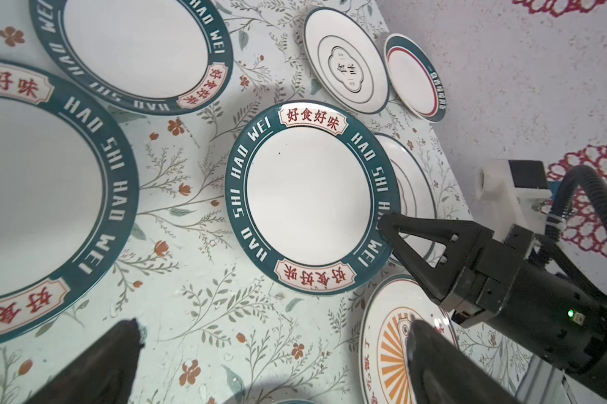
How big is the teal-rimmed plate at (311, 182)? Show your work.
Physical size ≈ 17.5 cm
Edges: (295, 289), (327, 105)
Size in the image = √((327 - 295)² + (289 - 105)²) = 187 px
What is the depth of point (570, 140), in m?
0.461
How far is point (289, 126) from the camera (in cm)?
29.1
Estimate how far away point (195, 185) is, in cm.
27.2
